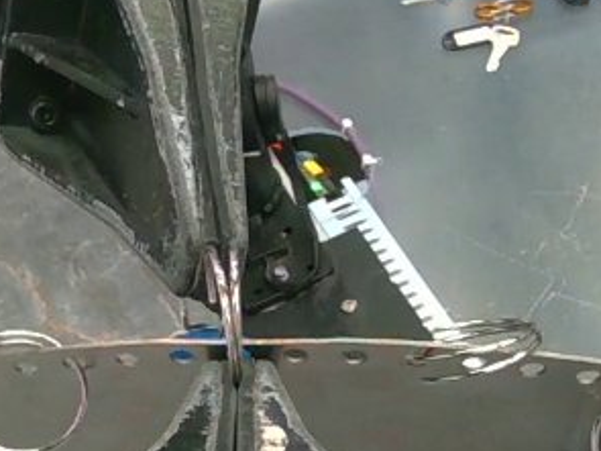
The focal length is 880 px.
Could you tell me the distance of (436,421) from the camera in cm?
16.1

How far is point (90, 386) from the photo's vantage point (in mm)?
160

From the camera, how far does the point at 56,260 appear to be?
0.66 m

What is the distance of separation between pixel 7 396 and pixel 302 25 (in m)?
0.68

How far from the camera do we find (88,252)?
662mm

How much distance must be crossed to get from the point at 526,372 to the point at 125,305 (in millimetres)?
494

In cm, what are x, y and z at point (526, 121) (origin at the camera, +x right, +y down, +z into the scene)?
(16.9, -7.8, 68.0)

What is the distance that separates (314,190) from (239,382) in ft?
1.77

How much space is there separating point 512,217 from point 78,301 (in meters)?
0.31

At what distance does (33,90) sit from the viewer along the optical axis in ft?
0.65

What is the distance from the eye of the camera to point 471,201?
2.090 ft

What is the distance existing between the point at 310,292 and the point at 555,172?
19.7cm

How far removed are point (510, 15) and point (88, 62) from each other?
636 millimetres

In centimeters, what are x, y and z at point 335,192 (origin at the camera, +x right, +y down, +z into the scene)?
(2.4, -2.4, 66.3)

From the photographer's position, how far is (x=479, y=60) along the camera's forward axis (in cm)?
73.5

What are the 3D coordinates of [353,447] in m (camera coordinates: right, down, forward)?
(0.010, 0.041, 0.161)

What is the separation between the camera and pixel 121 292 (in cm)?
63.2

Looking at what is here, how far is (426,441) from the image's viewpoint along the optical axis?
163 millimetres
